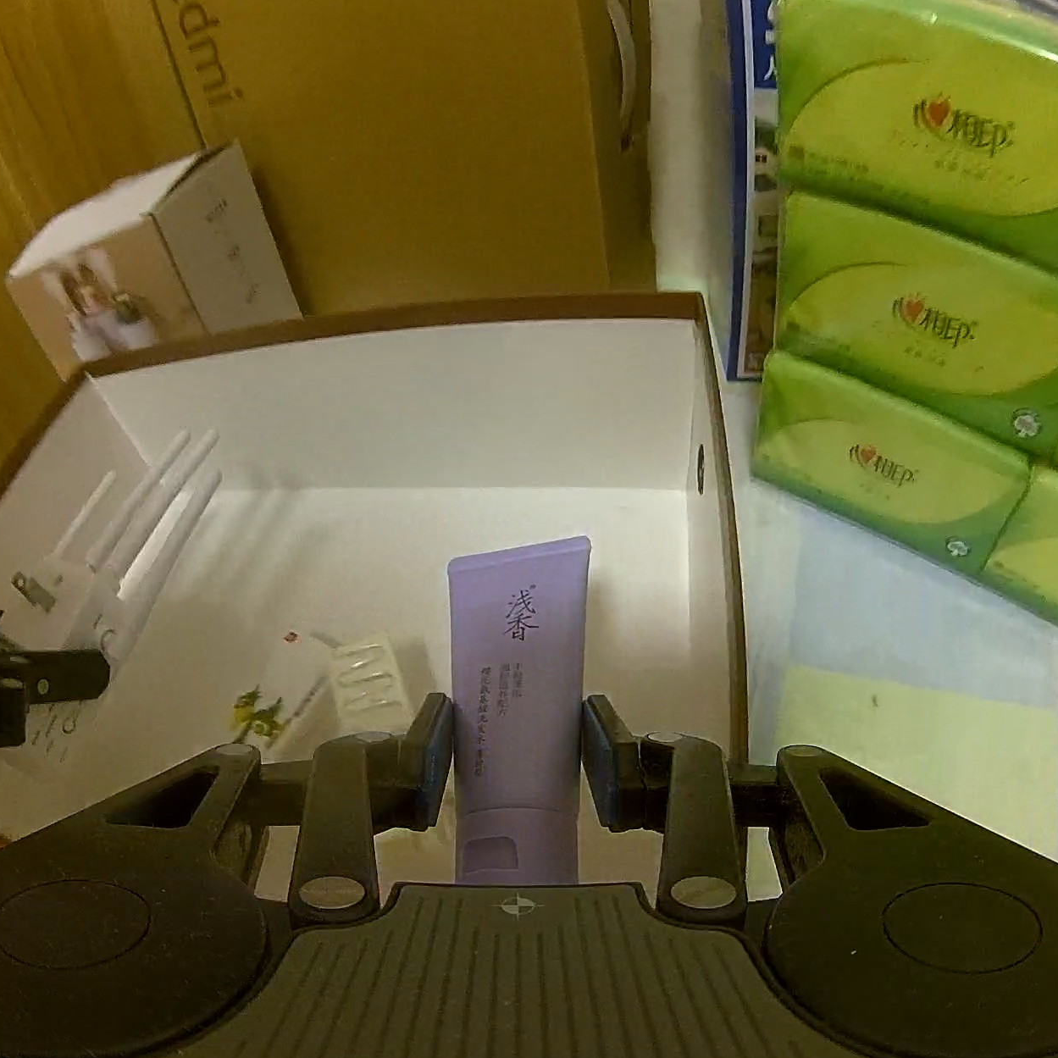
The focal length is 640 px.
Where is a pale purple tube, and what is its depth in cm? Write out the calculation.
Position in the image: (520, 601)
Edge pixels: (456, 710), (580, 710)
Size in pixels = 580 − 456 = 124 px
Real size ≈ 2.6 cm
Depth = focal length × real size ÷ size in pixels = 640 × 2.6 ÷ 124 = 13.4 cm
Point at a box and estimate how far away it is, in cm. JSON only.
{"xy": [168, 257], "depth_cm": 27.9}
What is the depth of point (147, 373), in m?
0.30
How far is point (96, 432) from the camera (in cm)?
31.3
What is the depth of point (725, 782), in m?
0.08
